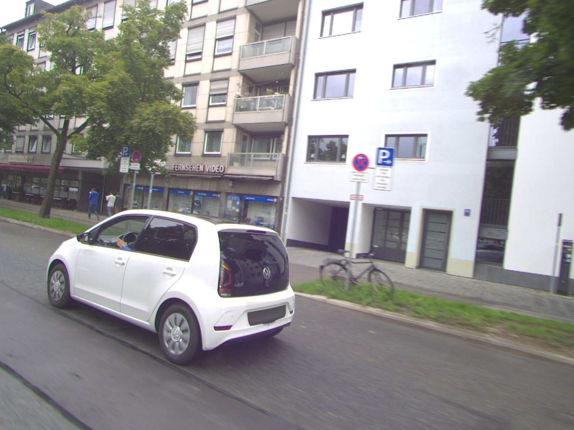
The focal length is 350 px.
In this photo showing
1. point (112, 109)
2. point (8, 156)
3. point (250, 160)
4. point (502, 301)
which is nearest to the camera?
point (502, 301)

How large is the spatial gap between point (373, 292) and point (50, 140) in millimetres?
31955

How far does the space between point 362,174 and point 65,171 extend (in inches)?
1093

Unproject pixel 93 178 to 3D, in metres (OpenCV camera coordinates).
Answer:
(-14.67, -2.68, 27.66)

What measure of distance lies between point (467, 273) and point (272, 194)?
30.8 feet

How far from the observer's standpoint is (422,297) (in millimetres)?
7856

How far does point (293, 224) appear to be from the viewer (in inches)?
686

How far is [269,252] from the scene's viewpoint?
3517 millimetres

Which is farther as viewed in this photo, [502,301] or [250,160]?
[250,160]

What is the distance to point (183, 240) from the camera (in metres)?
4.14

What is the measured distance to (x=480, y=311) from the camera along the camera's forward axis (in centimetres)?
704

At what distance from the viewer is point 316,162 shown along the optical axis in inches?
649

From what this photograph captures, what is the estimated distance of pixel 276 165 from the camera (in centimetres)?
1721

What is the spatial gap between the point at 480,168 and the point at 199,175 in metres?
14.1

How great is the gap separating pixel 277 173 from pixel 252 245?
1391 centimetres

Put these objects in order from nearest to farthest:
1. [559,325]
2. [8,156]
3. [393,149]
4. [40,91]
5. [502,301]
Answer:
1. [559,325]
2. [393,149]
3. [502,301]
4. [40,91]
5. [8,156]

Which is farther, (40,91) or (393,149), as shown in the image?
(40,91)

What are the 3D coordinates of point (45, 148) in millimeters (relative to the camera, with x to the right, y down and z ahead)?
(-20078, -5325, 30643)

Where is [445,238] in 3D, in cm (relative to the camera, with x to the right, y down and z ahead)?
(634, 92, 1386)

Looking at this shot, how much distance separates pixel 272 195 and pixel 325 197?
9.60ft

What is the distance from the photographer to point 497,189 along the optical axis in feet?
58.7

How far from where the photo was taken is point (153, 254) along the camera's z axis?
13.5ft

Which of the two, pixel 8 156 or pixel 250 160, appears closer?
pixel 250 160
